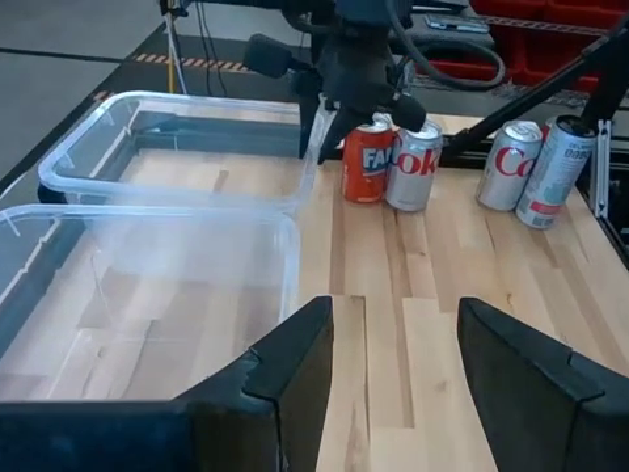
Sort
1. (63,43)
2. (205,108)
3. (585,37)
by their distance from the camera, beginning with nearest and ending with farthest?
(205,108), (585,37), (63,43)

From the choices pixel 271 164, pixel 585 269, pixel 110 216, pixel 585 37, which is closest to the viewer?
pixel 110 216

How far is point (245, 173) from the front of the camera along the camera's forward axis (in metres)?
0.668

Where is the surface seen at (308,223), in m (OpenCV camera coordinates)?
(-0.006, -0.017, 0.592)

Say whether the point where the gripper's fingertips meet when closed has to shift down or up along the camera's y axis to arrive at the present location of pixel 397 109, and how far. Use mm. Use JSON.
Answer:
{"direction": "up", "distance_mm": 147}

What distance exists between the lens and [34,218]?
1.276ft

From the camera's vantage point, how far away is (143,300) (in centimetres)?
49.5

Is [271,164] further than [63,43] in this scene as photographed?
No

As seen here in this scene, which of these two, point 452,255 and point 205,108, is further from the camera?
point 205,108

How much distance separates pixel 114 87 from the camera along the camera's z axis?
108.03 inches

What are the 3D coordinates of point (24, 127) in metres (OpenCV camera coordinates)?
(-1.512, -0.566, 2.382)

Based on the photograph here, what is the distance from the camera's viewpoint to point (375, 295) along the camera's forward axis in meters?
0.501

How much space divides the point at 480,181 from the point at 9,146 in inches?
95.34

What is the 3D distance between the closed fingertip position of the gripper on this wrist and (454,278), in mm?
444

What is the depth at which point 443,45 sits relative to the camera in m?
0.982

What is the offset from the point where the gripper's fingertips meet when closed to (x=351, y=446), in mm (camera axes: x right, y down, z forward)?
(13, 170, 271)

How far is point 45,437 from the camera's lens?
38mm

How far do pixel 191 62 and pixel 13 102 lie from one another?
1008 mm

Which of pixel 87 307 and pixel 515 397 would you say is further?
pixel 87 307

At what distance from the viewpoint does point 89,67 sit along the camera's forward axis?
2927 millimetres

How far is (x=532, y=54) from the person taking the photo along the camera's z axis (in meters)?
2.314

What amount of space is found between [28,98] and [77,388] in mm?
2759

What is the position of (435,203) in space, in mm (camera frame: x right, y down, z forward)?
(184, -48, 626)

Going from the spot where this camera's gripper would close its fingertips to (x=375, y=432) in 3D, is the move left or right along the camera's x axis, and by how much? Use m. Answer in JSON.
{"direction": "right", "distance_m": 0.035}

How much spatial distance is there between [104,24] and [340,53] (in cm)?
379.9

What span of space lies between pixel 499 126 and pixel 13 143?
7.999ft

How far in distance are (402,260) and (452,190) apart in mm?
180
